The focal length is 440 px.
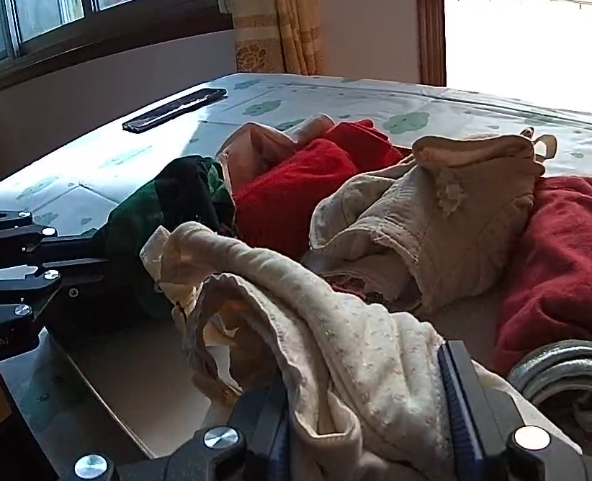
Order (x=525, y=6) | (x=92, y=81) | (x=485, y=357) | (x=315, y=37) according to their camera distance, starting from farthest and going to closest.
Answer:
(x=525, y=6) > (x=92, y=81) > (x=315, y=37) > (x=485, y=357)

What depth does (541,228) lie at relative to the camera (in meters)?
0.180

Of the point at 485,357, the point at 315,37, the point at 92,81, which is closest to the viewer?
the point at 485,357

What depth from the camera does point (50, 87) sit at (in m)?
1.427

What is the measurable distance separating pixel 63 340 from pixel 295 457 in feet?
0.640

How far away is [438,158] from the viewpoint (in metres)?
0.208

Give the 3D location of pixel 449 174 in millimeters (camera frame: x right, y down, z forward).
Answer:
(74, -32, 204)

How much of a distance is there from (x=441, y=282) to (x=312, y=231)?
7.2 centimetres

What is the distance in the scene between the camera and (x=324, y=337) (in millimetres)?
100

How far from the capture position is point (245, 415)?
0.088 metres

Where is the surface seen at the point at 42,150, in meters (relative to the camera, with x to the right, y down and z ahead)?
(-1.058, -0.358, 1.591)

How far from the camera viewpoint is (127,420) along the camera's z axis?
0.600 feet

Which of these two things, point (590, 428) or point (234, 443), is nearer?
point (234, 443)

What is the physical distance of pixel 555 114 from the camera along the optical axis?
0.424 metres

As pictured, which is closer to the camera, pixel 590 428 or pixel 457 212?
pixel 590 428

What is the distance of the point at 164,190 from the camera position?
0.698 feet

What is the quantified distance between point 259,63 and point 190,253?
41.99 inches

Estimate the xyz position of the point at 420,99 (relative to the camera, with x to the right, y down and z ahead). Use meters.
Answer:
(0.150, -0.175, 0.512)

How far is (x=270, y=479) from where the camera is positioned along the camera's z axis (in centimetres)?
7.2

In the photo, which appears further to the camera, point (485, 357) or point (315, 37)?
point (315, 37)

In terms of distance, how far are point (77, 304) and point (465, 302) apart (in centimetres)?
19.8

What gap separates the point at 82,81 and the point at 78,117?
0.444ft

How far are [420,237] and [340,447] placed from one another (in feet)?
0.391
